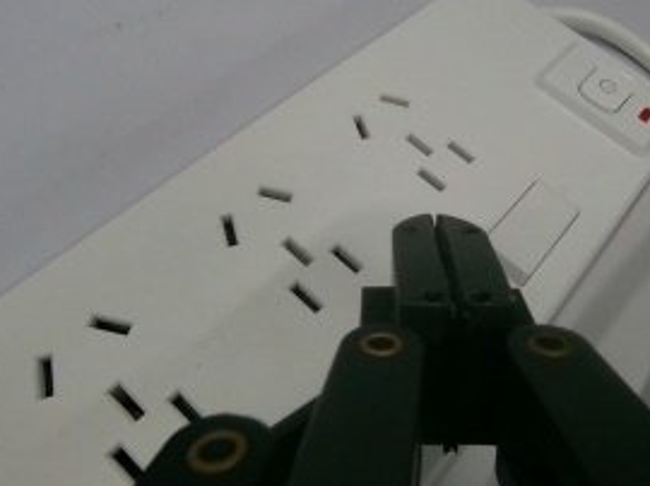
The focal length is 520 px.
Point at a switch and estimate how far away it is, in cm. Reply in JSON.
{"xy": [605, 90], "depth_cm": 15.4}
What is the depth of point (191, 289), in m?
0.11
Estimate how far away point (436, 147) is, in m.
0.14
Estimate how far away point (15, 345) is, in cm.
9.7
